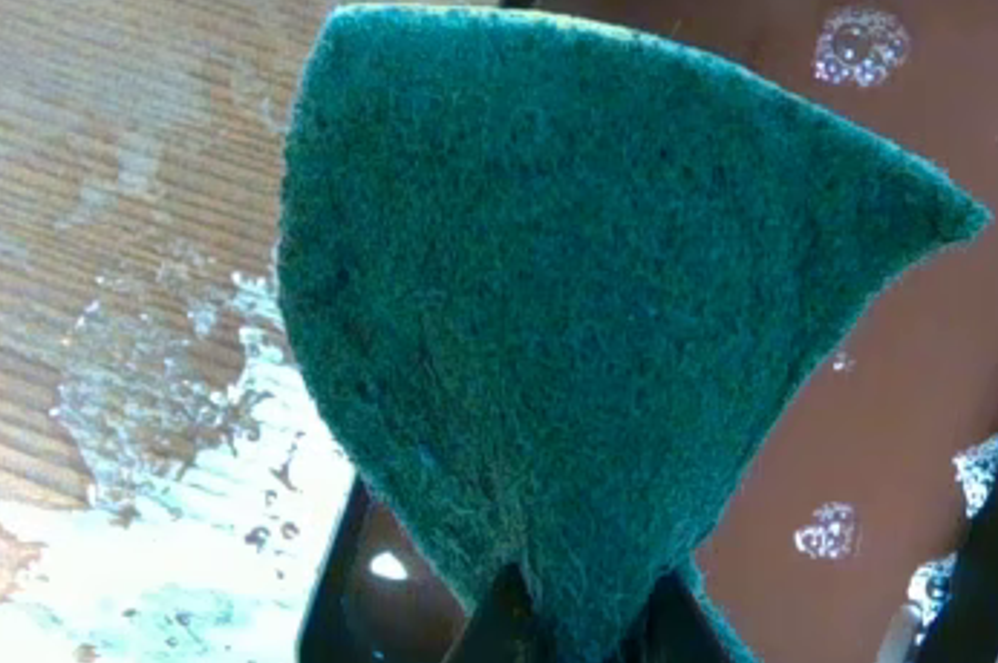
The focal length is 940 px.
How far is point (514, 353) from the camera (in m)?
0.090
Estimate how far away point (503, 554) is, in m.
0.091
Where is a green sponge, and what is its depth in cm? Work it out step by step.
Position in the image: (601, 234)
Edges: (315, 54), (763, 439)
Size in pixels = √((763 − 315)² + (439 − 54)²) = 591 px
True size ≈ 5.9 cm
Distance = focal length × true size ÷ size in pixels = 940 × 5.9 ÷ 591 = 9.4 cm
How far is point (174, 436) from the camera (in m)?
0.277
